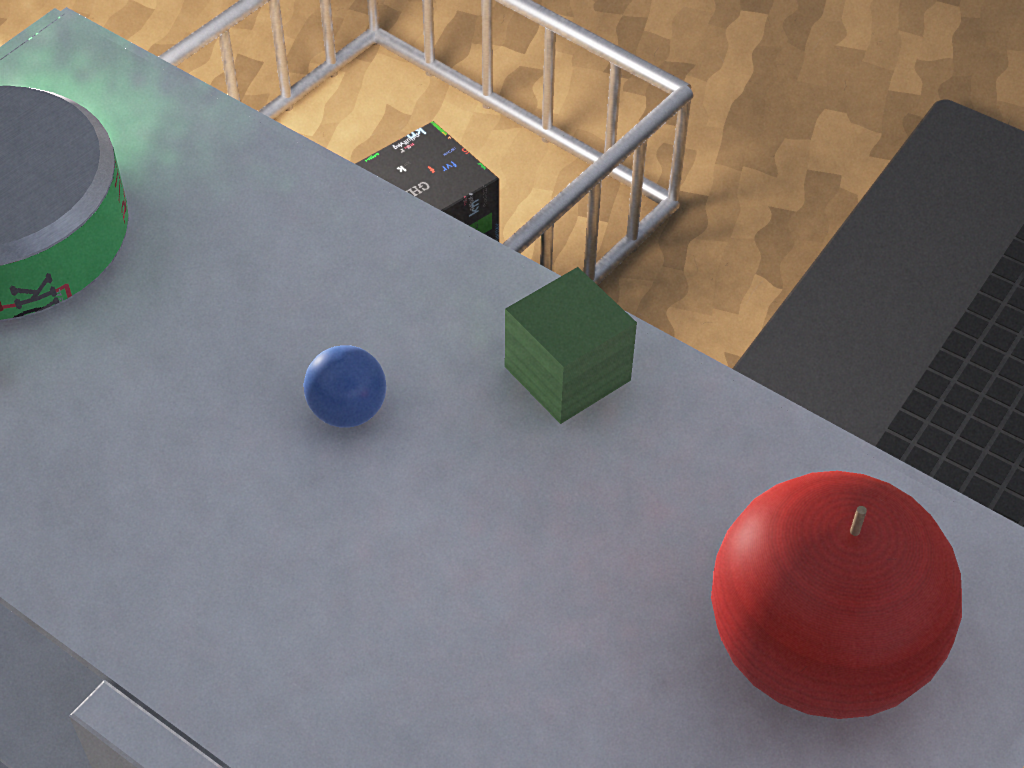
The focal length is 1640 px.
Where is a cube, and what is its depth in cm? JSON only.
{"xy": [569, 344], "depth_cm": 50.5}
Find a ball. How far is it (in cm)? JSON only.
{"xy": [345, 386], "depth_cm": 50.3}
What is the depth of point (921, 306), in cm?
104.4
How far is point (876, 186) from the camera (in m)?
1.11
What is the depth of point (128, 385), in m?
0.53
